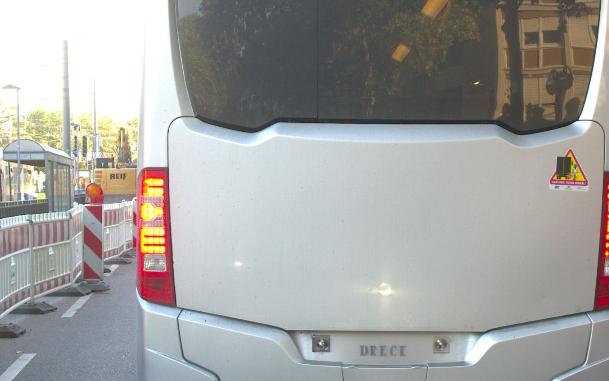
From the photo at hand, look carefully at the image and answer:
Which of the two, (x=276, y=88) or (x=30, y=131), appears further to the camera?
(x=30, y=131)

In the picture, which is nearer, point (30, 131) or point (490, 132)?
point (490, 132)

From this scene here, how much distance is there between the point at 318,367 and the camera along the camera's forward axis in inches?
238

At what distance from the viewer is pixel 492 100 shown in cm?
603

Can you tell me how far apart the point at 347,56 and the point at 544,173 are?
1.13 m

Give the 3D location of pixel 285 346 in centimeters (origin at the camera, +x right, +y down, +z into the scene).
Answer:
(-9, 76, 606)

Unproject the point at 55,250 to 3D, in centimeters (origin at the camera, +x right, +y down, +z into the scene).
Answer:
(-302, 72, 1500)

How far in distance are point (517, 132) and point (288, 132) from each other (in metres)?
1.14

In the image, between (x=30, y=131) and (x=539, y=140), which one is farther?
(x=30, y=131)

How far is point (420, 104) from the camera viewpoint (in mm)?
6074

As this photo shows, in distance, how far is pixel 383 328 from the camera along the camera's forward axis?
19.8 ft

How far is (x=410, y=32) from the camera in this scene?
6021 millimetres

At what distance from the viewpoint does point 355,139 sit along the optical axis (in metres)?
6.02

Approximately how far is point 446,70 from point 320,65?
0.62 metres

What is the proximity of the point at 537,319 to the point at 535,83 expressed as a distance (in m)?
1.14

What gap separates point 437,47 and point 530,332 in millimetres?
1451

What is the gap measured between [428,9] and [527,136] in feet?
2.57

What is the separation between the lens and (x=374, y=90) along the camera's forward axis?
5.98 meters

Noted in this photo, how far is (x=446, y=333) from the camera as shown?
608 centimetres

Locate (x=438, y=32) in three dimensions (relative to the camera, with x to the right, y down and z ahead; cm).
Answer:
(66, -77, 605)

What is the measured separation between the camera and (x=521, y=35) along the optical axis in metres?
6.01
